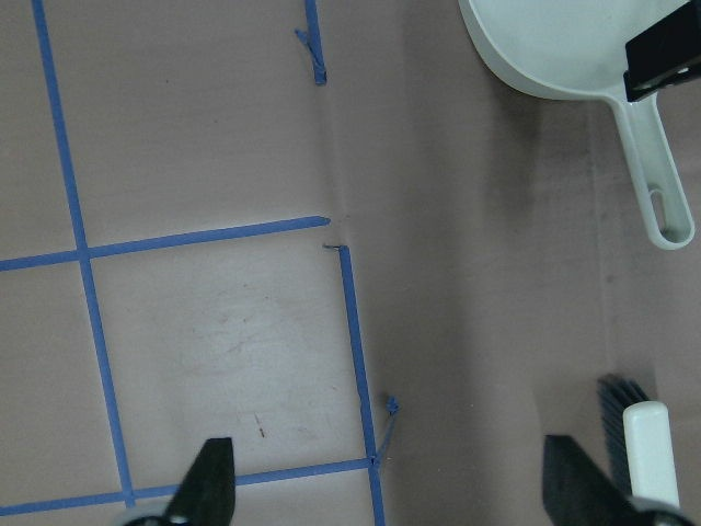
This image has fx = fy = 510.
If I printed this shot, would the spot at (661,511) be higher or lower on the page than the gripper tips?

The spot at (661,511) is lower in the shot.

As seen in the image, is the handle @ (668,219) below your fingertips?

No.

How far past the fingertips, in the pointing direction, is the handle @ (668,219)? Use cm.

Estimated 24.1 centimeters.

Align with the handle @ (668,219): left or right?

Right for the handle @ (668,219).

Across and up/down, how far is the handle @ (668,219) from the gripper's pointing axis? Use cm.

It's 22.8 centimeters to the right and 6.6 centimeters up.

